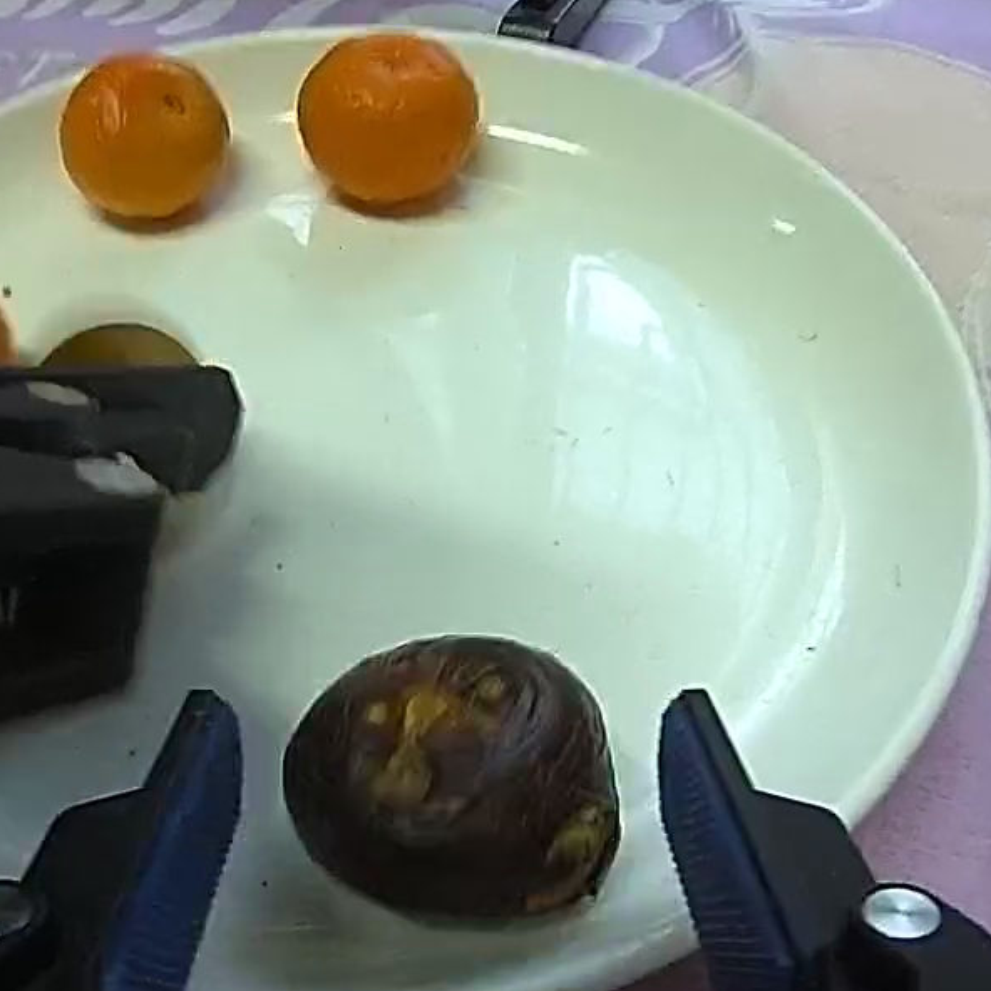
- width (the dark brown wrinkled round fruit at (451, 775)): 4.5 cm
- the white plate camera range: 21.3 cm
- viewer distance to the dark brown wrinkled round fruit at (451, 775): 12.9 cm
